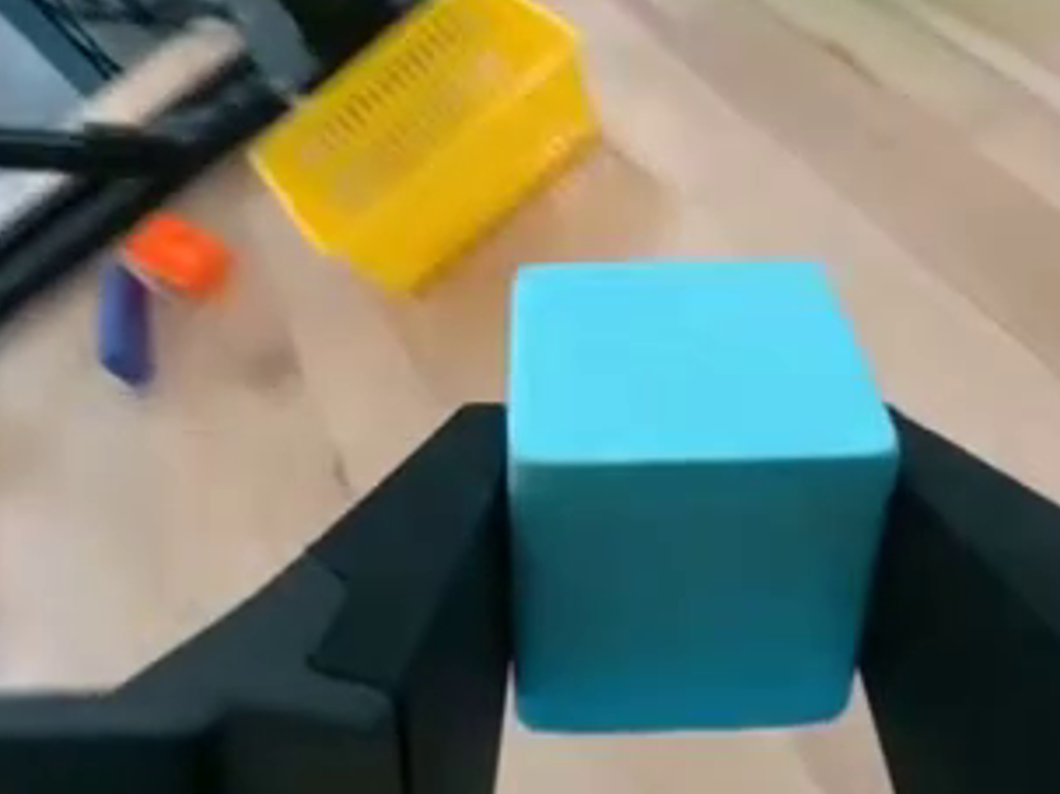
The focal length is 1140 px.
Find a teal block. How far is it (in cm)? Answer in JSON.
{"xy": [697, 487], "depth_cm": 8.6}
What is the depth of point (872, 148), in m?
0.467
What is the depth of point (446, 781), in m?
0.076
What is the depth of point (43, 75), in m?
2.152
